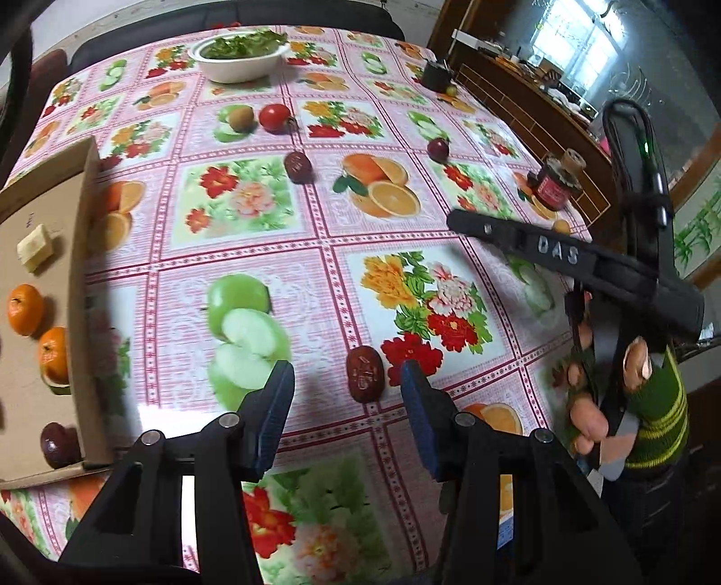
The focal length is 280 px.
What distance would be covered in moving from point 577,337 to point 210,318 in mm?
205

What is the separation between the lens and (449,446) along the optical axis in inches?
2.69

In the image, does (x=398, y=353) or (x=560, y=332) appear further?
(x=560, y=332)

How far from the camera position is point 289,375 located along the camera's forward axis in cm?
10.9

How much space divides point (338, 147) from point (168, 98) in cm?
26.6

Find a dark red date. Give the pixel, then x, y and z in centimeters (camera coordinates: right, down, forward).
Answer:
(365,375), at (1.0, 4.1, 13.7)

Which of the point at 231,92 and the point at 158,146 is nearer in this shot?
the point at 158,146

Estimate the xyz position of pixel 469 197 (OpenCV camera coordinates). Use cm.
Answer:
(13.0, -10.3, 26.0)

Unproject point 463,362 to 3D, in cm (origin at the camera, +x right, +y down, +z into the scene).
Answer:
(7.8, 4.5, 16.9)

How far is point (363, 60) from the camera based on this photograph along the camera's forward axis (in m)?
0.389

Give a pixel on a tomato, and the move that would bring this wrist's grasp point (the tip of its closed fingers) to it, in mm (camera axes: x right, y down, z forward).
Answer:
[275, 117], offset (-69, -208, 95)

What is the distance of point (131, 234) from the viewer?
0.161m

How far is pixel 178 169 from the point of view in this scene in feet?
0.652

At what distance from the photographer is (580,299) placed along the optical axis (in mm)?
103

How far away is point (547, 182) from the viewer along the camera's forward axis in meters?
0.274

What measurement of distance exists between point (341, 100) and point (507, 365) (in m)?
0.356

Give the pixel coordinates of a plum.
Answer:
[58,444]

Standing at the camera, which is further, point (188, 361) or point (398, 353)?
point (398, 353)

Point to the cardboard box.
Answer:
[77, 288]

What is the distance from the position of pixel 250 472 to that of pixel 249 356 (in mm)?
89

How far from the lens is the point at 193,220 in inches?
7.03

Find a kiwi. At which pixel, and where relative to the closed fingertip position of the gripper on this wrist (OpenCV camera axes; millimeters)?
(239,119), offset (-106, -211, 92)
